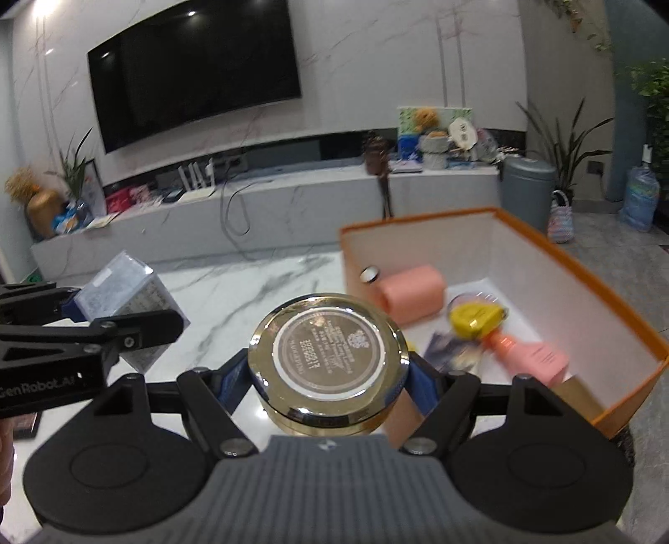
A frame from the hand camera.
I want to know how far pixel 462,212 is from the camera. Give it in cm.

about 35.4 cm

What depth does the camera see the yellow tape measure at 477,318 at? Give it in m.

about 0.301 m

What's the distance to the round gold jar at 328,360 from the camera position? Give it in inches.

about 4.6 in

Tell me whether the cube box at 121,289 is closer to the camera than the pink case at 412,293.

yes

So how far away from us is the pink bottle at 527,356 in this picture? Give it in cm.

about 24.9 cm

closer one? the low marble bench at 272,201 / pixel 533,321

pixel 533,321

